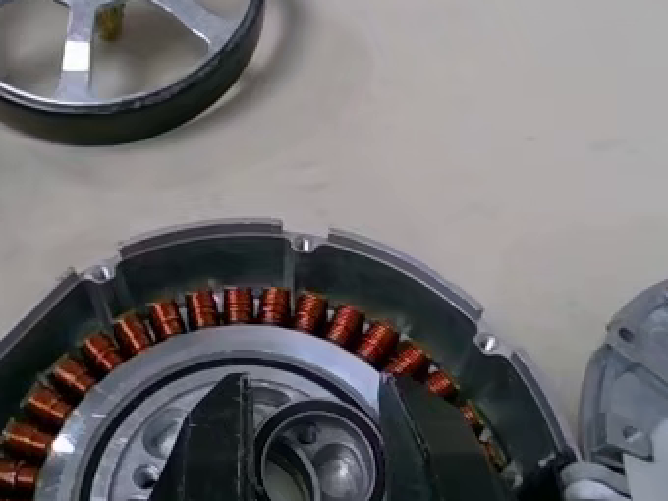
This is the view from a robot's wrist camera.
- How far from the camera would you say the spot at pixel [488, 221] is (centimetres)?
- Around 16.4 cm
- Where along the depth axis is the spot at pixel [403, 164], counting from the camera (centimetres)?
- Around 17.2 cm
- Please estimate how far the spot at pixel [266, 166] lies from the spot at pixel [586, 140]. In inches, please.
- Around 2.8 in
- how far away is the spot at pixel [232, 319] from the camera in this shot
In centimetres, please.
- Around 11.0 cm
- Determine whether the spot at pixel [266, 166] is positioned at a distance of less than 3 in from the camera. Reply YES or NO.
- NO
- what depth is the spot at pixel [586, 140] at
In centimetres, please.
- Around 18.0 cm
